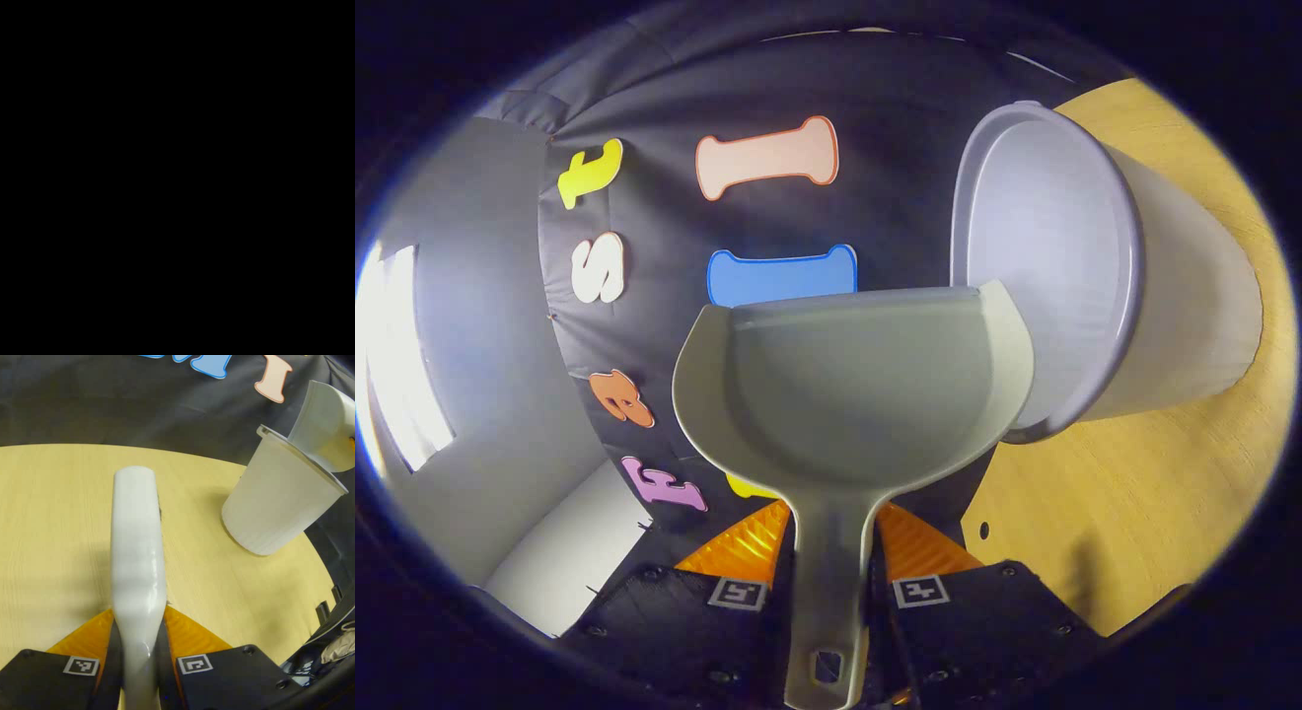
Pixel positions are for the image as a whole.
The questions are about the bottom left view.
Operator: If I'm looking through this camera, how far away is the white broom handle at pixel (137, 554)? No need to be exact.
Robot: 12 cm.
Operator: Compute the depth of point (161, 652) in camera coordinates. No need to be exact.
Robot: 8 cm.
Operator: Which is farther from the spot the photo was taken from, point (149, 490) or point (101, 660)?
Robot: Point (149, 490).
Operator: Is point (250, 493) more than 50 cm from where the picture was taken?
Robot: No.
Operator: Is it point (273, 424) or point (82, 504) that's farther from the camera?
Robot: Point (273, 424).
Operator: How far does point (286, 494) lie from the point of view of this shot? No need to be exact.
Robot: 31 cm.
